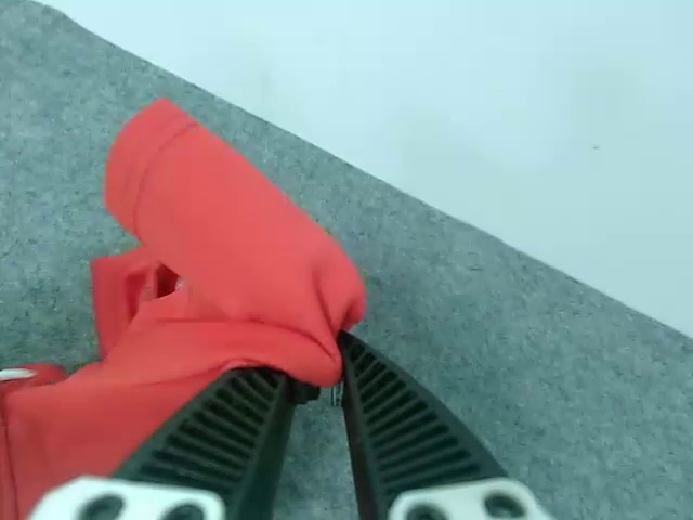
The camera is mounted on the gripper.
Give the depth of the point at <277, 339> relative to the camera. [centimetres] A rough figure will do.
12 cm
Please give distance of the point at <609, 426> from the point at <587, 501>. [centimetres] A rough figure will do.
6 cm
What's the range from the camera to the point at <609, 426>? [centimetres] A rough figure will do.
39 cm
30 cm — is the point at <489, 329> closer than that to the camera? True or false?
False
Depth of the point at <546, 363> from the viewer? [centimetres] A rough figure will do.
39 cm
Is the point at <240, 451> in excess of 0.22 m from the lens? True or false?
False
